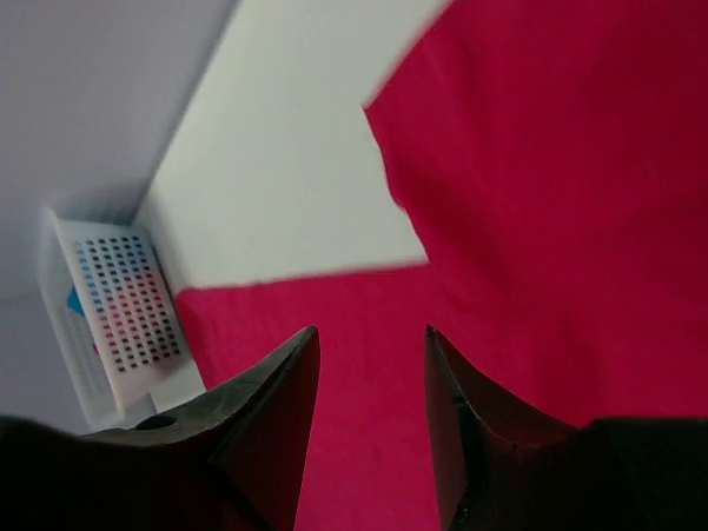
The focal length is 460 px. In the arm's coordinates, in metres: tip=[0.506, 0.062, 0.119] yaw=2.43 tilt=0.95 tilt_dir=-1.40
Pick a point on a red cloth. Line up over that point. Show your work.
Red cloth: pixel (567, 141)
Going straight down, the gripper lands at: (532, 274)
Error right in the picture ~ 0.009 m
Error up in the picture ~ 0.058 m
Picture right, in the arm's axes = (cos(yaw), sin(yaw)) = (cos(2.43), sin(2.43)) = (-0.757, 0.653)
Picture up, in the arm's axes = (-sin(yaw), cos(yaw)) = (-0.653, -0.757)
Move = error right * picture right + error up * picture up = 0.009 * (-0.757, 0.653) + 0.058 * (-0.653, -0.757) = (-0.045, -0.038) m
New position = tip + move = (0.506, 0.062) + (-0.045, -0.038) = (0.461, 0.024) m
Distance to move = sqrt((-0.045)**2 + (-0.038)**2) = 0.059 m
Already lined up (within 0.02 m)? 0.059 >= 0.02, so no
